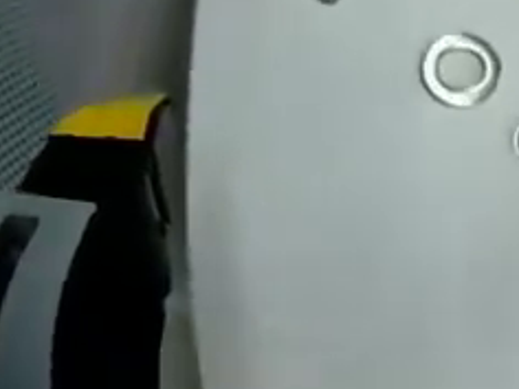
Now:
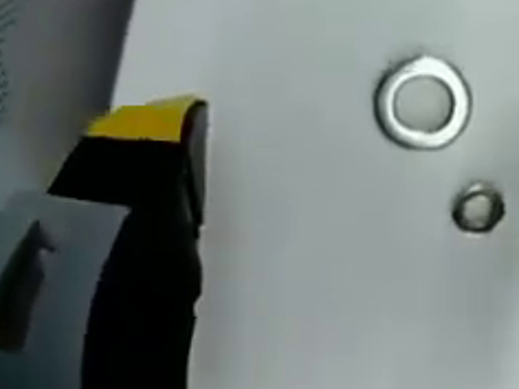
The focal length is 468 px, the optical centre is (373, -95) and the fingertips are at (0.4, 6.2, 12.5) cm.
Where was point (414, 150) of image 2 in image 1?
[460, 105]
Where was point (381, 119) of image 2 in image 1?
[428, 86]
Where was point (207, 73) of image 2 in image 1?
[271, 87]
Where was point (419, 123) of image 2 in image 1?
[460, 84]
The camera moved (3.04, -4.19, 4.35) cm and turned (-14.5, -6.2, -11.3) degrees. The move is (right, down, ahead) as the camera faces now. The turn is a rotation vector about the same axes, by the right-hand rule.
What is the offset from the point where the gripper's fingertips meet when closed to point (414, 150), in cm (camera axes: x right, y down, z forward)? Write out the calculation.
In image 1: (460, 105)
Lens distortion: large, but it mostly cancels out here
Corrected for the turn = (460, 105) rotated by (14.5, 6.2, 11.3) degrees = (477, -4)
Parallax in y = -4 - 150 = -154 px
Pixels from centre = -4 - (-95) = 91 px
Depth = (focal length * move down - pixels from centre * move ahead) / parallax = (468 * (-4.19) - 91 * 4.35) / (-154) = (-1960.92 - 395.85) / (-154) = -2356.77 / (-154) = 15.3 cm
Right of the camera: about 1.5 cm
Down from the camera: about 8.9 cm
Offset = (right, down, depth) - fingertips = (1.5, 8.9, 15.3) - (0.4, 6.2, 12.5) = (1.1, 2.7, 2.8) cm
Would the fingertips close on that exact spot? no
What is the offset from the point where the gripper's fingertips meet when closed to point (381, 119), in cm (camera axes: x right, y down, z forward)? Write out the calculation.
In image 1: (428, 86)
Lens distortion: large, but it mostly cancels out here
Corrected for the turn = (428, 86) rotated by (14.5, 6.2, 11.3) degrees = (451, -27)
Parallax in y = -27 - 119 = -146 px
Pixels from centre = -27 - (-95) = 68 px
Depth = (focal length * move down - pixels from centre * move ahead) / parallax = (468 * (-4.19) - 68 * 4.35) / (-146) = (-1960.92 - 295.8) / (-146) = -2256.72 / (-146) = 15.5 cm
Right of the camera: about 0.3 cm
Down from the camera: about 7.7 cm
Offset = (right, down, depth) - fingertips = (0.3, 7.7, 15.5) - (0.4, 6.2, 12.5) = (-0.1, 1.5, 3.0) cm
Would the fingertips close on that exact spot? no
